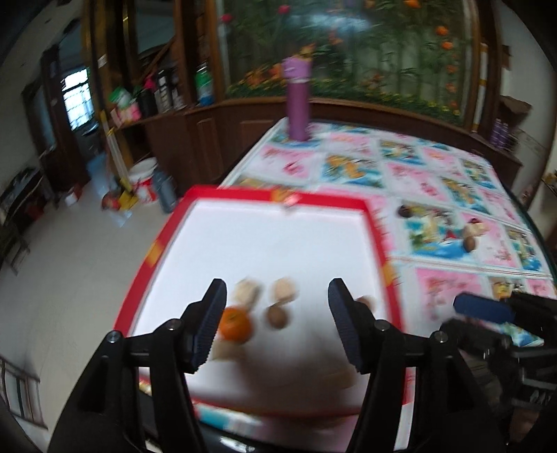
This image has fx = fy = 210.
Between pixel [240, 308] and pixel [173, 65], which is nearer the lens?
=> Pixel [240, 308]
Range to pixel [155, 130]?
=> 1270 millimeters
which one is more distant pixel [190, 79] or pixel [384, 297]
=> Pixel [190, 79]
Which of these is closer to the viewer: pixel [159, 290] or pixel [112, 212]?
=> Pixel [159, 290]
